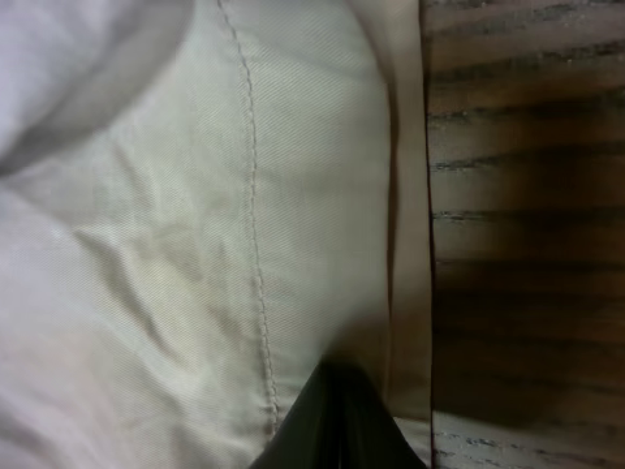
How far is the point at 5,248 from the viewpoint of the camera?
0.136 meters

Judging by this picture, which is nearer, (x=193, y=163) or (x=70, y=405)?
(x=193, y=163)

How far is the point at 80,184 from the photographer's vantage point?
0.383ft

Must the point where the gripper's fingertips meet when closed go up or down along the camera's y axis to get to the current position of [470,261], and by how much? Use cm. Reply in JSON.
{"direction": "up", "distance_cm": 2.9}

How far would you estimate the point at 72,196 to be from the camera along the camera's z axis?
11.9 cm

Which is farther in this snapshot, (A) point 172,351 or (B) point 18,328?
(B) point 18,328

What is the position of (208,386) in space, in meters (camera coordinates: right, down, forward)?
(-0.027, 0.040, 0.114)

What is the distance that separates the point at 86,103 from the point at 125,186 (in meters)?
0.023

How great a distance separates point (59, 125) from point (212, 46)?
0.052 metres

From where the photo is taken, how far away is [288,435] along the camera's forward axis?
0.204 feet

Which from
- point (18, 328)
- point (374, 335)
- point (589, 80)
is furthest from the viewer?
point (18, 328)

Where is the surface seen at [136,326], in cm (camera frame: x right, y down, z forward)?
(-4.9, 2.5, 12.0)

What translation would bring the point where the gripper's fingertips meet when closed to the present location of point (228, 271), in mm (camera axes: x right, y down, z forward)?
(-26, -26, 8)

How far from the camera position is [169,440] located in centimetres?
12.8

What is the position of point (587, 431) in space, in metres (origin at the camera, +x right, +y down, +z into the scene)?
(0.056, 0.040, 0.081)

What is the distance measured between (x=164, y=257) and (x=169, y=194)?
1.7 centimetres

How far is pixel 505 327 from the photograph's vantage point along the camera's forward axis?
0.083 meters

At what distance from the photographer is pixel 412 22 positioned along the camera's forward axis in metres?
0.077

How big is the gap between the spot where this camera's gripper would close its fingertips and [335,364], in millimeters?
5

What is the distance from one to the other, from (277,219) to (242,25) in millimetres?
41

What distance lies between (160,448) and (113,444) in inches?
0.80

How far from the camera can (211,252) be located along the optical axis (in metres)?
0.104

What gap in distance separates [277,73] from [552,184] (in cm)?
5.8

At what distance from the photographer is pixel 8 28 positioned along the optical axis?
0.375 ft

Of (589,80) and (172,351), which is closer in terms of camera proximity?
(589,80)

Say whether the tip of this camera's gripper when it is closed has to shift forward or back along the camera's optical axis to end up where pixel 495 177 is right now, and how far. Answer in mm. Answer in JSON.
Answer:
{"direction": "back", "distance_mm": 18}

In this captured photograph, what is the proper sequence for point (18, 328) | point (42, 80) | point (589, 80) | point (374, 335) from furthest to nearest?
point (18, 328) > point (42, 80) > point (374, 335) > point (589, 80)
